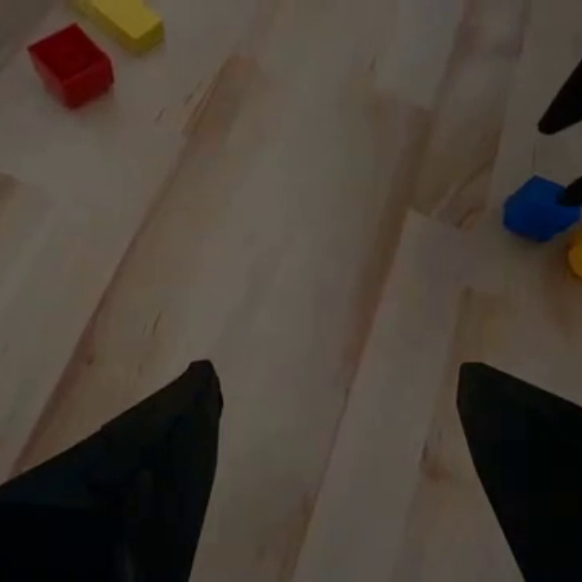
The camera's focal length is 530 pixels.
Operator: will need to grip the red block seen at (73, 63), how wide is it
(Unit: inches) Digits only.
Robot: 1.4
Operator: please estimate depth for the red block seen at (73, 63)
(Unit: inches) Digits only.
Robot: 11.3
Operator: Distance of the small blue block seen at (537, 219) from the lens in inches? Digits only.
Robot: 12.4
